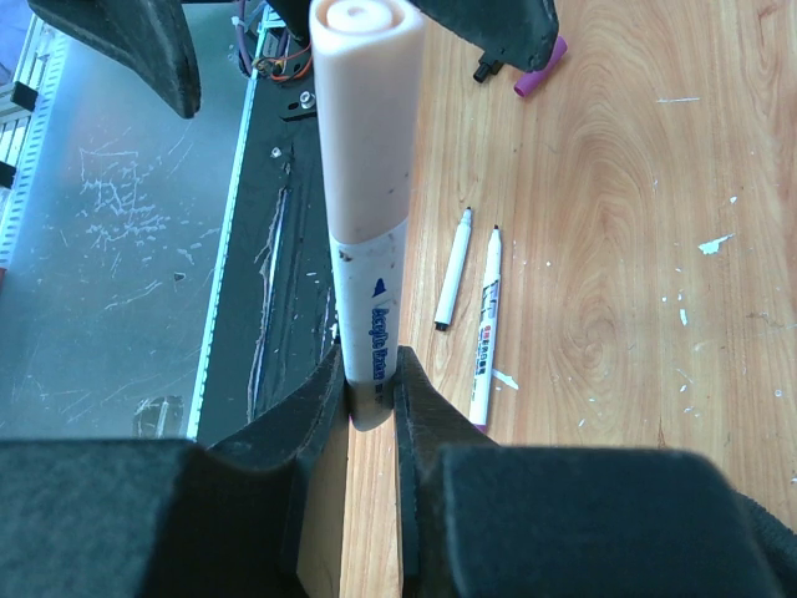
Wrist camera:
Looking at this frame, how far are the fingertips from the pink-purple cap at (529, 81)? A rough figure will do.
The pink-purple cap at (529, 81) sits 10in from the gripper's fingertips.
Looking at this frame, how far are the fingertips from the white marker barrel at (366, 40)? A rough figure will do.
The white marker barrel at (366, 40) sits 4in from the gripper's fingertips.
